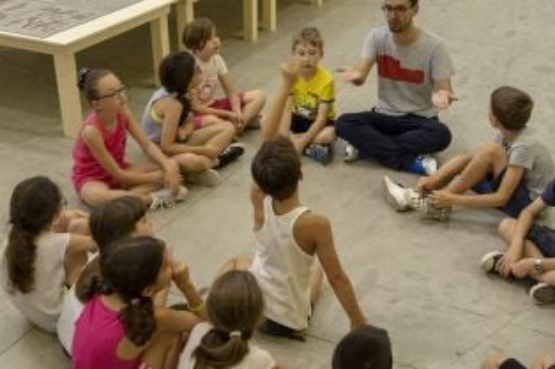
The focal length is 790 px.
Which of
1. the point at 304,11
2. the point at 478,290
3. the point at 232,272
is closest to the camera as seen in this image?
the point at 232,272

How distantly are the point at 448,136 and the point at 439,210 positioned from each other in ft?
1.85

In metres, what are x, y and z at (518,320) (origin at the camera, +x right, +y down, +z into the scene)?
(0.83, 0.47, 2.70)

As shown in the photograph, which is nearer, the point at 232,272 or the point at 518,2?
the point at 232,272

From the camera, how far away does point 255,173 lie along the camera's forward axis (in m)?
2.37

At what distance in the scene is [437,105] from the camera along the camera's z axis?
3620 millimetres

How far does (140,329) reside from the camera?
6.56ft

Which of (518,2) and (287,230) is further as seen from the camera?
(518,2)

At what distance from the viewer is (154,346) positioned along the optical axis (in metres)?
2.13

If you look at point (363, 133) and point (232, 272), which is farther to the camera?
point (363, 133)

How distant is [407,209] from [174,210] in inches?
39.9

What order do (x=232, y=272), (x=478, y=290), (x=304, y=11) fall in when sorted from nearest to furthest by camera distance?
(x=232, y=272) → (x=478, y=290) → (x=304, y=11)

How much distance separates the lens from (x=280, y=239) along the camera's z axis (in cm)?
245

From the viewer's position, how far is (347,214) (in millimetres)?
3414

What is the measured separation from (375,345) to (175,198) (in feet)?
6.27

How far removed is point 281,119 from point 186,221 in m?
0.71

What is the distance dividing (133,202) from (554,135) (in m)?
2.60

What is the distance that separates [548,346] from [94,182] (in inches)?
75.3

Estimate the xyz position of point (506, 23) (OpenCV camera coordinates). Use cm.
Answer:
(167, -116, 593)

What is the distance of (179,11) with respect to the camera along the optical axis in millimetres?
4675

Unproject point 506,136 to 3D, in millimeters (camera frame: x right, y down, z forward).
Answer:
(956, -193, 3342)

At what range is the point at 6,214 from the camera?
3.36m

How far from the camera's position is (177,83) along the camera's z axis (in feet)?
11.6
